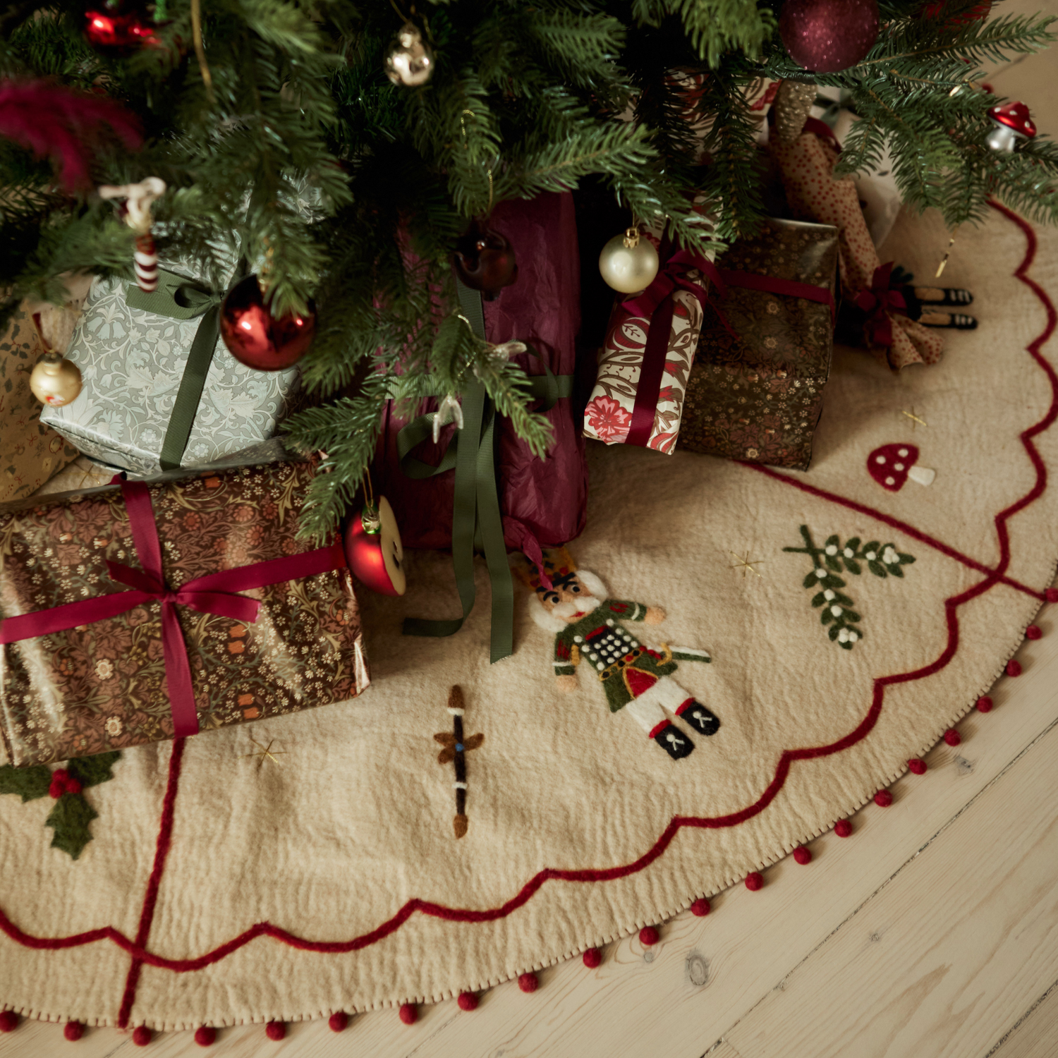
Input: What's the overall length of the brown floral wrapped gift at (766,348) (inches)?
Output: It's about 8.0 in long.
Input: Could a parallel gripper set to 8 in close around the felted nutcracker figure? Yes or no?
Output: yes
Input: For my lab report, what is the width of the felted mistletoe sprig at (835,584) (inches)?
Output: Close to 3.5 in.
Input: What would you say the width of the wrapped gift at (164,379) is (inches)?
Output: I'd say 6.6 in.
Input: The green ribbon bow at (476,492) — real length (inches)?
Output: It measures roughly 10.8 in.
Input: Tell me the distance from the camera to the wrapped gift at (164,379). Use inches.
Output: Maybe 34.7 in.
